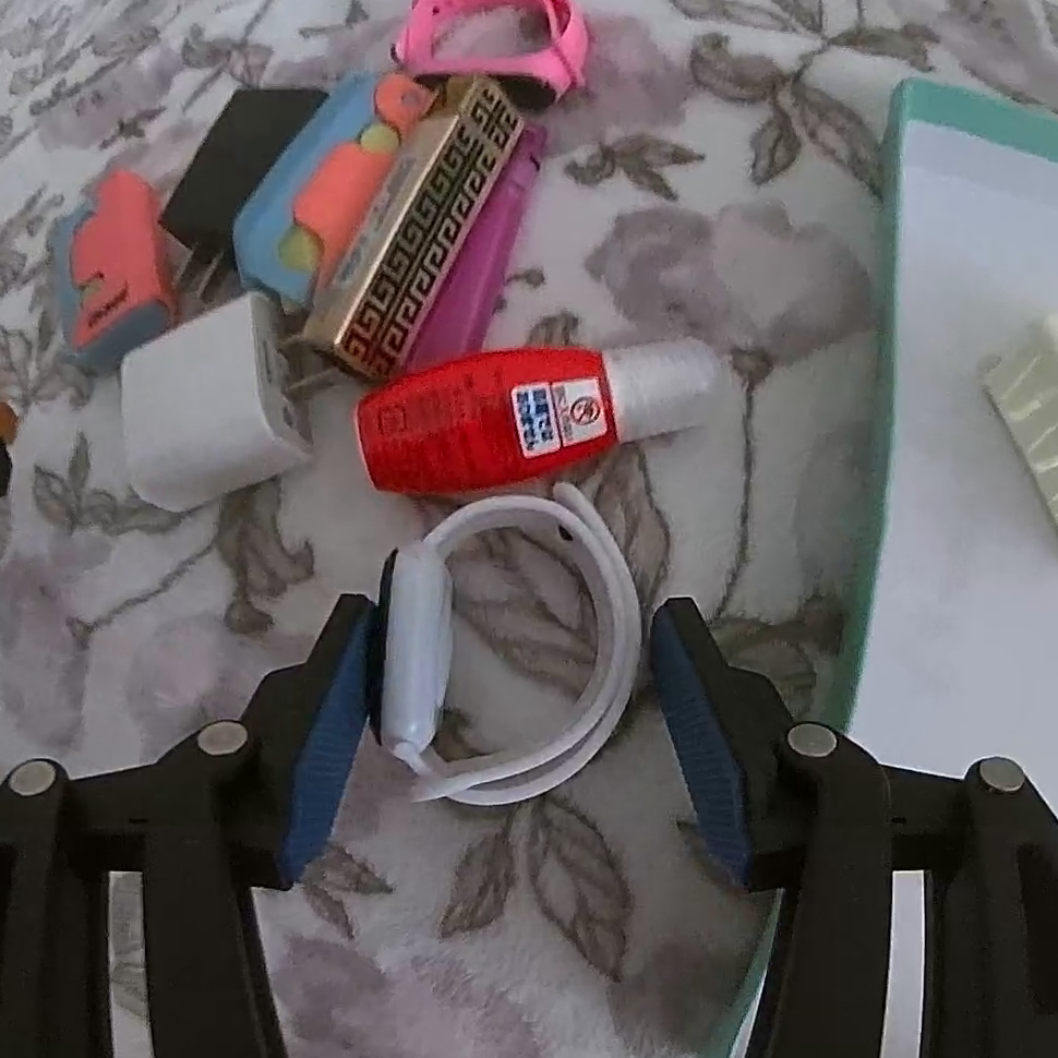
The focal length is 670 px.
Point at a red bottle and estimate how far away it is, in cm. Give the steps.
Position in the image: (500, 416)
Edge pixels: (360, 451), (725, 362)
Span in pixels = sqrt((725 - 360)^2 + (451 - 362)^2) = 376 px
True span ≈ 7.9 cm
Depth = focal length * true span / span in pixels = 670 * 7.9 / 376 = 14.1 cm
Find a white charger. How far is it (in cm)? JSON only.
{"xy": [215, 420], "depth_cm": 14.1}
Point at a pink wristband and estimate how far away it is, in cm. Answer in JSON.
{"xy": [542, 75], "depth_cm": 17.1}
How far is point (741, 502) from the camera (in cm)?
13.7
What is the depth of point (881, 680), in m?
0.115
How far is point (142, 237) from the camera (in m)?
0.184
